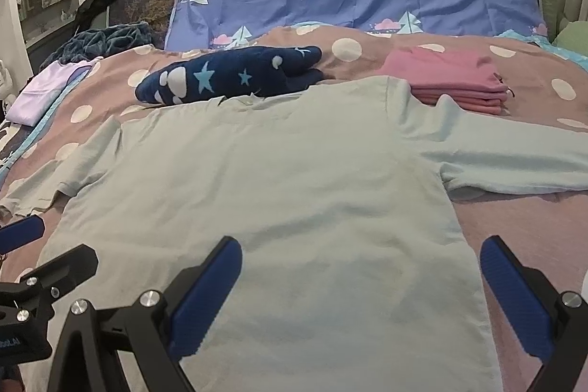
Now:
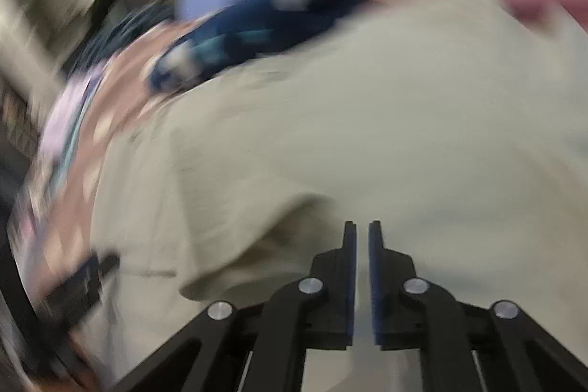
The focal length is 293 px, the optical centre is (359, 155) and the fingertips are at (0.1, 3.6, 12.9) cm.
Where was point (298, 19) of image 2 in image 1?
[275, 75]
